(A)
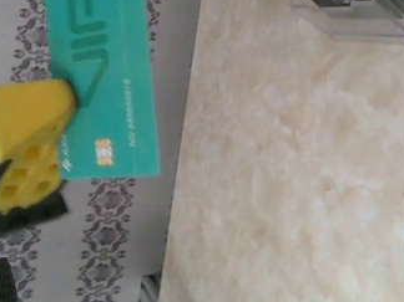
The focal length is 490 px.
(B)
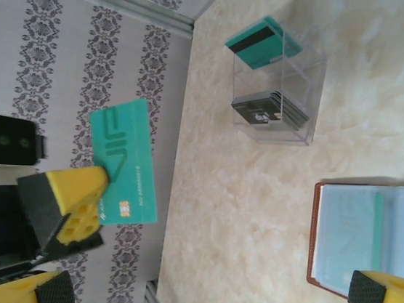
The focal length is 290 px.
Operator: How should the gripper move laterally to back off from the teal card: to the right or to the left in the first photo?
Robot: right
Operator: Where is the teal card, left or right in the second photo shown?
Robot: left
